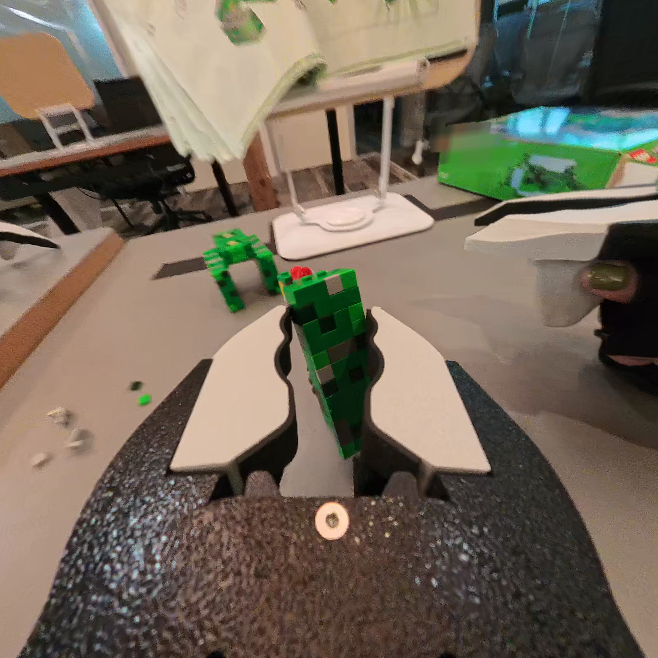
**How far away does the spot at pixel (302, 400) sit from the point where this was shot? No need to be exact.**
It's 21 centimeters away.

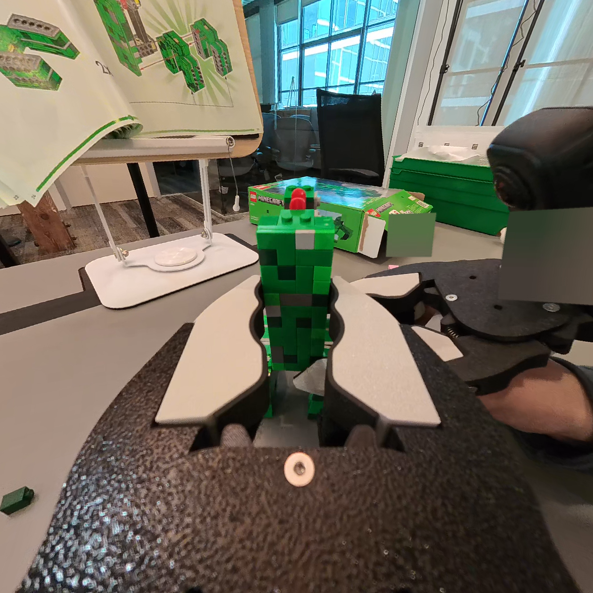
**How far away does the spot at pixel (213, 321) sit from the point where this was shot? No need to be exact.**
It's 9 centimeters away.

